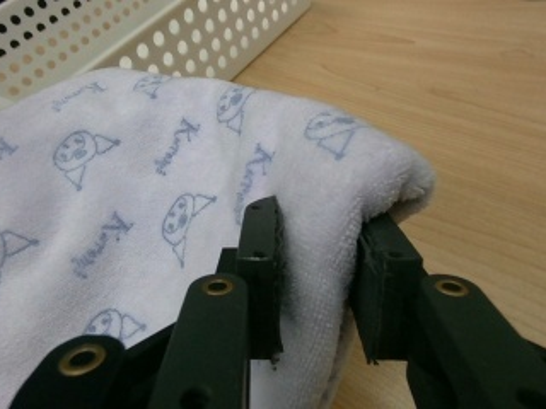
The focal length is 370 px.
What's the distance from my viewpoint to the surface at (209, 171) in millimetres?

134 millimeters.

What's the distance from my viewpoint to the surface at (81, 60) in millimetres?

396 millimeters.

What's the distance from my viewpoint to the surface at (65, 193) in millimetres?

137 millimeters.

What's the distance from my viewpoint to the surface at (393, 258) in millimetres?

73 millimeters.

What's the distance from my viewpoint to the surface at (406, 86) in millimetres?

262 millimeters.

What's the distance from my viewpoint to the surface at (103, 176) in millimetres?

142 millimeters.

